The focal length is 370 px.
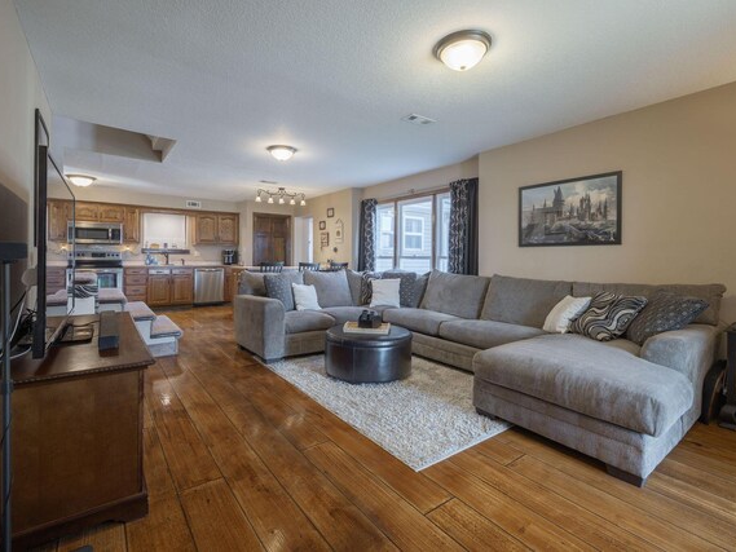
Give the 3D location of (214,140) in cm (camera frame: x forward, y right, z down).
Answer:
(432, -179, -158)

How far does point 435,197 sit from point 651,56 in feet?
11.2

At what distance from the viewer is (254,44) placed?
2.35 meters

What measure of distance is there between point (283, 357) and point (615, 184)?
12.2ft

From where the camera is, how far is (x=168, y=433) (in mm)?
2338

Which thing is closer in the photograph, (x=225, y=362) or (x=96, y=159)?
(x=225, y=362)

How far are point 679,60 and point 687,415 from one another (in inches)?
92.0

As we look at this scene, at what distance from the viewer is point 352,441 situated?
2.23 m

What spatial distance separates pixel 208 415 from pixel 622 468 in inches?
99.7

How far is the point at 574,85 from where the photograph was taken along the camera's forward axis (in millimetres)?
2779

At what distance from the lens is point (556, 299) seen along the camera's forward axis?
3.52 meters

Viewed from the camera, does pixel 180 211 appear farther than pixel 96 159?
Yes

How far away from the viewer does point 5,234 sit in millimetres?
1790

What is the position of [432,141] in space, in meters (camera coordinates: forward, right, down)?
(4.19, 0.75, -1.55)

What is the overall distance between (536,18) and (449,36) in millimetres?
481

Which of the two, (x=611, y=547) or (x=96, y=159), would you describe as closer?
(x=611, y=547)

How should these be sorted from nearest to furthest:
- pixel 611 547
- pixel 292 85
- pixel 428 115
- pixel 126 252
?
pixel 611 547
pixel 292 85
pixel 428 115
pixel 126 252

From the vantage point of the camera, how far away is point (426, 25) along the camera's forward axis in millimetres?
2109

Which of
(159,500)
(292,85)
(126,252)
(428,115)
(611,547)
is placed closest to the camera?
(611,547)

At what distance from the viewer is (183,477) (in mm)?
1883

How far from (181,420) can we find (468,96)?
10.7 ft

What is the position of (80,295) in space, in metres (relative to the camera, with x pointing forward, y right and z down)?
(2.94, -2.26, 0.15)

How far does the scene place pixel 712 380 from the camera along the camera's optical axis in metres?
2.47
